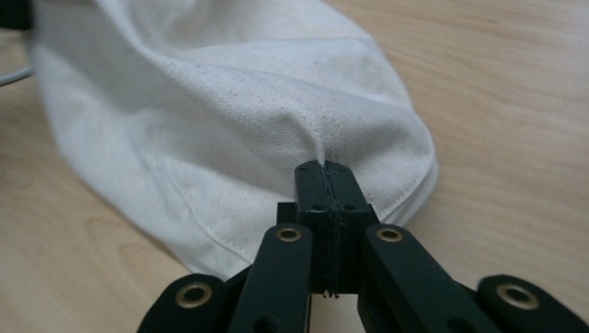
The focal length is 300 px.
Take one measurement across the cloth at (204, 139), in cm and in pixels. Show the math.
Real size ≈ 22.1 cm
Endpoints: (57, 139), (429, 139)
Size in pixels = 429 - 57 = 372 px
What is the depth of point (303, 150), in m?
0.128
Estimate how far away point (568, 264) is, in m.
0.137
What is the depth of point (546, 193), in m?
0.157
